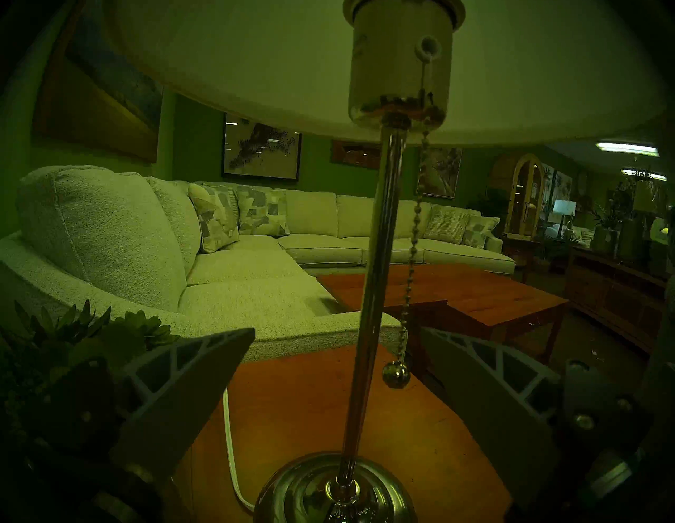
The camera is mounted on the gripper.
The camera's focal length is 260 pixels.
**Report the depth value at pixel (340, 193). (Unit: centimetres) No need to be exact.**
291cm.

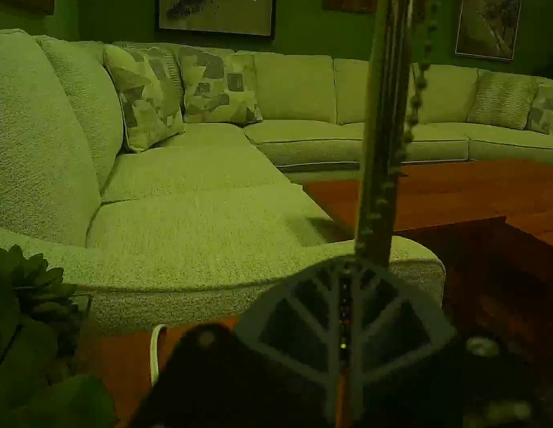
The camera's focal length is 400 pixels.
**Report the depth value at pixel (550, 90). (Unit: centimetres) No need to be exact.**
244cm.

